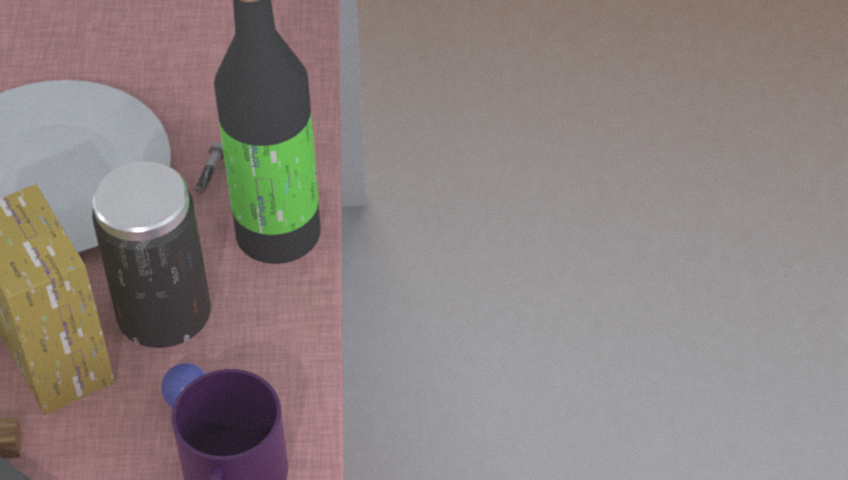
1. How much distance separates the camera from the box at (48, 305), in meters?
I'd say 1.27 metres.
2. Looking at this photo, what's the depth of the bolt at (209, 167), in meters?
I'd say 1.52 metres.
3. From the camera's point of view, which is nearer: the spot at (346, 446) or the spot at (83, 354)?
The spot at (83, 354) is nearer the lens.
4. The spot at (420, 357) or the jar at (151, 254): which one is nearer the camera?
The nearer one is the jar at (151, 254).
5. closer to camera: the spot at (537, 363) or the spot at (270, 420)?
Pretty sure it's the spot at (270, 420).
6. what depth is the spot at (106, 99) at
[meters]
Roughly 1.58 metres from the viewpoint.
